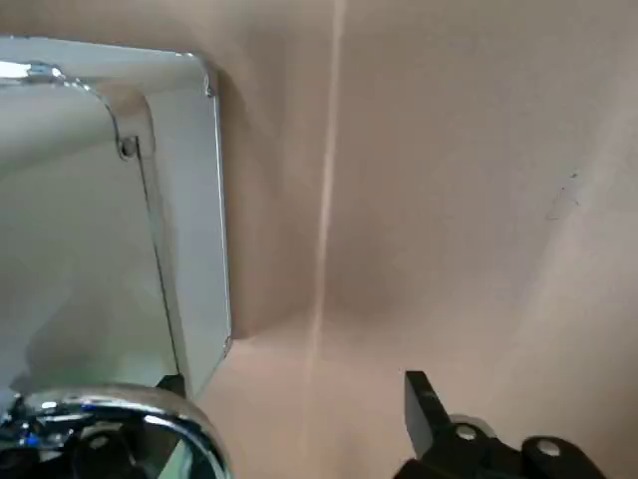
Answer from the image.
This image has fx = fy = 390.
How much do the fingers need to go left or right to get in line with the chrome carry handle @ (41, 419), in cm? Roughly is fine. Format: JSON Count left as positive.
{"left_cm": 8}

